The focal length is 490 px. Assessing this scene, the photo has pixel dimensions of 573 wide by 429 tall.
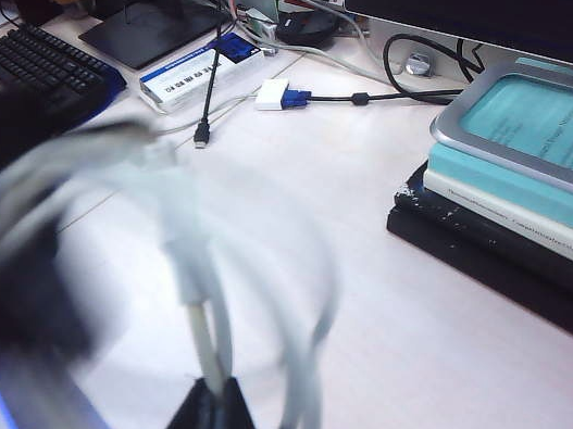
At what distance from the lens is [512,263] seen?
0.453 m

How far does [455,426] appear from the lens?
0.403 m

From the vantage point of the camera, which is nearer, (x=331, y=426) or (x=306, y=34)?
(x=331, y=426)

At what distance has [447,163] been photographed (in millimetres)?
469

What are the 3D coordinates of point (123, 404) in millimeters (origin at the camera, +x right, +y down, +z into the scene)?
(-148, 173, 453)

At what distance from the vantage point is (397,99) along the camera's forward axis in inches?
27.14

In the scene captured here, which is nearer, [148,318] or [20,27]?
[148,318]

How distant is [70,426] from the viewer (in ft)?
1.467

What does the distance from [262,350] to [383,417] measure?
0.396 feet

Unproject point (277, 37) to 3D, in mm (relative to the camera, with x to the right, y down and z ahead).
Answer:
(-15, -303, 835)

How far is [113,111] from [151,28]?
0.808 feet

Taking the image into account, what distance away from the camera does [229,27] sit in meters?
0.886

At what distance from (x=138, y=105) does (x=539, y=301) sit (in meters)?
0.623

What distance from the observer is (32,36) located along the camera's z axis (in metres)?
0.961

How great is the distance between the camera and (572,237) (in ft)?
1.375

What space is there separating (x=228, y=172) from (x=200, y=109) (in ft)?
0.523

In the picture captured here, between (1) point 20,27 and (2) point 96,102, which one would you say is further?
(1) point 20,27

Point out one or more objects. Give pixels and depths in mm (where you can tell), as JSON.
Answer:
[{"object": "white charging cable", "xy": [187, 251]}, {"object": "white box", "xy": [191, 76], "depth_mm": 778}, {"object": "keyboard", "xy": [39, 60], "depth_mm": 887}]
